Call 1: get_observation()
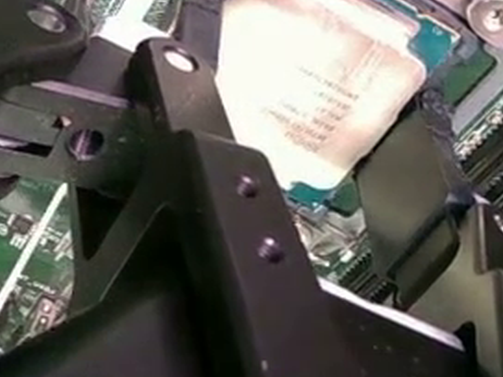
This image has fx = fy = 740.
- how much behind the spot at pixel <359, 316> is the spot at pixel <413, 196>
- 0.044 m.
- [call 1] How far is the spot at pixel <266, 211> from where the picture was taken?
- 0.082 m.
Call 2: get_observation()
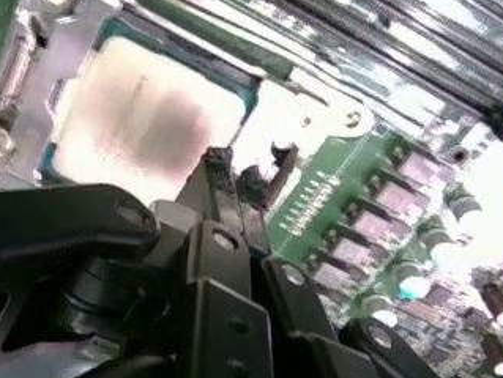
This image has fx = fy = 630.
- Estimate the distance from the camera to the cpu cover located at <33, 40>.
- 0.152 m.
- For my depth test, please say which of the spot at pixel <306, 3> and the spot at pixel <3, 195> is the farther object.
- The spot at pixel <306, 3>.
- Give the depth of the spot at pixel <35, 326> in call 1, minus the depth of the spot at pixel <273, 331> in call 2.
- 0.103 m.
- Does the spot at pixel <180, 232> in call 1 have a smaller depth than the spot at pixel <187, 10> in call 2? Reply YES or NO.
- YES.
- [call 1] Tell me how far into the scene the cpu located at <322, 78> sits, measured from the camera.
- 0.143 m.
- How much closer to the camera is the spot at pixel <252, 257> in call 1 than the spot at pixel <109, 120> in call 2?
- 0.086 m.
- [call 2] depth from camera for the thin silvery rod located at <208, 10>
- 0.154 m.
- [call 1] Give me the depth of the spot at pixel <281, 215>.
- 0.083 m.
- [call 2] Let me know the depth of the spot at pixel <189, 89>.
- 0.158 m.
